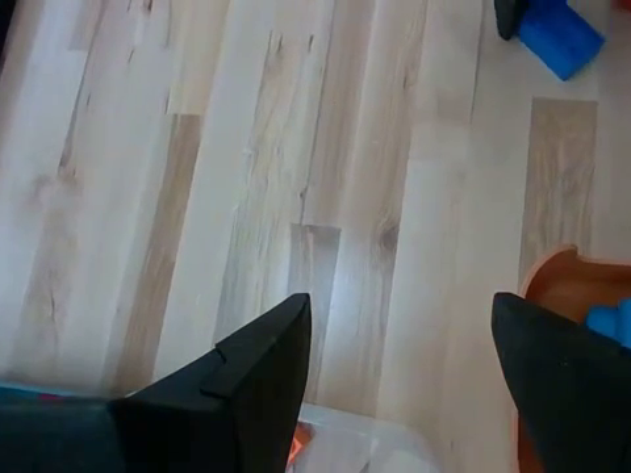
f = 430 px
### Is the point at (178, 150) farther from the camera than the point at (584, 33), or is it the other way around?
the point at (178, 150)

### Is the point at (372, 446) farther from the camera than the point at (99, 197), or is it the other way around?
the point at (99, 197)

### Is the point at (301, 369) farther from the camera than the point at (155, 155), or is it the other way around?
the point at (155, 155)

